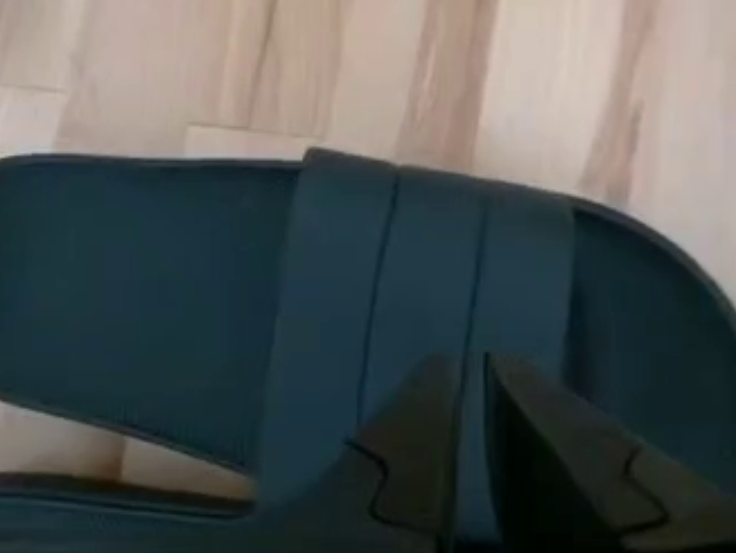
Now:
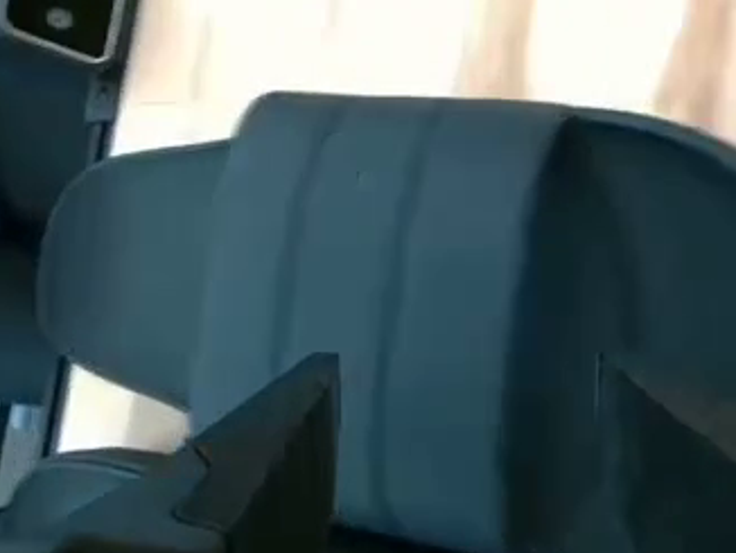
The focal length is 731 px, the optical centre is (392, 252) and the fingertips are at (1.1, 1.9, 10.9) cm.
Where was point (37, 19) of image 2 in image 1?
out of view
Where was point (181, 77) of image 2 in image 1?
[59, 63]
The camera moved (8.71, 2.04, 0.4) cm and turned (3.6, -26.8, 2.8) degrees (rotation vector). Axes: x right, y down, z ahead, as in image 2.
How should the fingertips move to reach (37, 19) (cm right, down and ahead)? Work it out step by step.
Match in image 1: out of view, so can't triangulate
Depth by eye ≈ 26.9 cm
Right of the camera ≈ -13.2 cm
Down from the camera ≈ -8.7 cm
From the fingertips = (right, down, depth) - fingertips = (-13.2, -8.7, 26.9) - (1.1, 1.9, 10.9) = (-14.3, -10.6, 16.0) cm
Between the fingers? no
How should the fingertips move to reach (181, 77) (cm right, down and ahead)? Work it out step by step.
Match in image 1: (59, 63)
Lens distortion: small
With the camera's turn undone = (59, 63) rotated by (-3.6, 26.8, -2.8) degrees = (417, 134)
Disparity in x = 417 - 181 = 236 px
Pixels from centre = 417 - 392 = 25 px
Depth = (focal length * move right - pixels from centre * move ahead) / disparity = (731 * 8.71 - 25 * 0.4) / 236 = (6367.01 - 10) / 236 = 6357.01 / 236 = 26.9 cm
Right of the camera = (x - centre x) * depth / focal length = (181 - 392) * 26.9 / 731 = -7.8 cm
Down from the camera = (y - centre y) * depth / focal length = (77 - 252) * 26.9 / 731 = -6.4 cm
From the fingertips = (right, down, depth) - fingertips = (-7.8, -6.4, 26.9) - (1.1, 1.9, 10.9) = (-8.9, -8.3, 16.0) cm
Between the fingers? no
